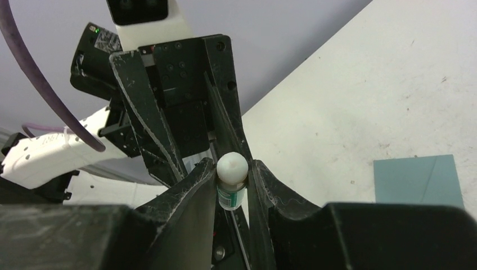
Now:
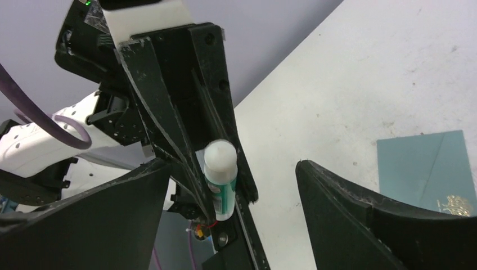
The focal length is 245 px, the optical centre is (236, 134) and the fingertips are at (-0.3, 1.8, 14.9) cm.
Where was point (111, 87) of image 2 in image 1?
[120, 103]
